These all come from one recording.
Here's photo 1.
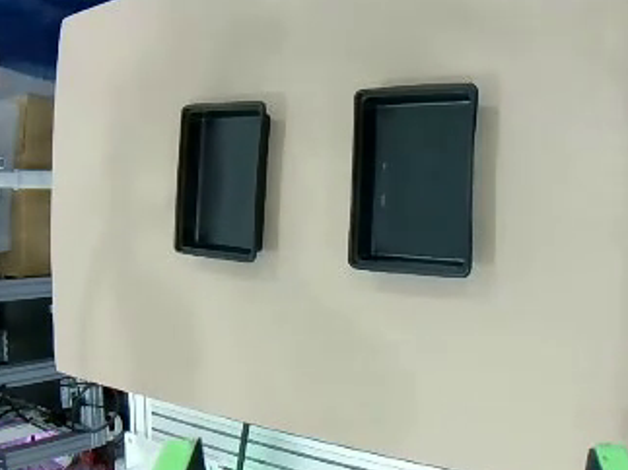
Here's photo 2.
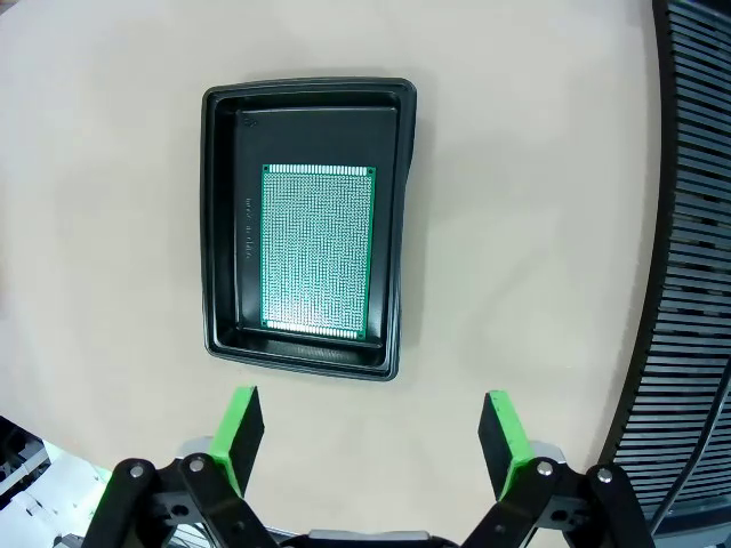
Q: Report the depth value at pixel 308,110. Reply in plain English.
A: It's about 25.7 centimetres away.
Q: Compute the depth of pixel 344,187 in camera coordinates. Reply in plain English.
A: About 26.5 centimetres from the camera.
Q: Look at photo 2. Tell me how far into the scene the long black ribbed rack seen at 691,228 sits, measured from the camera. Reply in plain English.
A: Somewhere near 20.7 centimetres.
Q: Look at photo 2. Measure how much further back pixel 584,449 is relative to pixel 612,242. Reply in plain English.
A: Looks like 4.0 centimetres.
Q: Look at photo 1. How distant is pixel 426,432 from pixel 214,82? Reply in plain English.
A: Just about 51.0 centimetres.
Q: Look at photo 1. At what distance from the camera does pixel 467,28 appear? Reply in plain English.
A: 67.9 centimetres from the camera.
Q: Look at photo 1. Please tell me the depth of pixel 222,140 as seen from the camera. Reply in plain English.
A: Somewhere near 87.9 centimetres.
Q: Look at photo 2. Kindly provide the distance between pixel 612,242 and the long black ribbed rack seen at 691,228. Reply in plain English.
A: It comes to 6.0 centimetres.
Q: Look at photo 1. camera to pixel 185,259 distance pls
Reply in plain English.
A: 92.4 centimetres or so.
